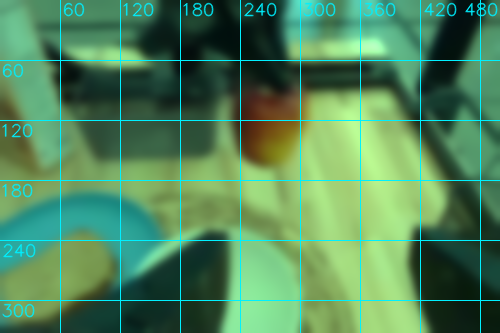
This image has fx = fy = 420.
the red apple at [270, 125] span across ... 6.8 cm
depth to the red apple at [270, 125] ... 36.0 cm
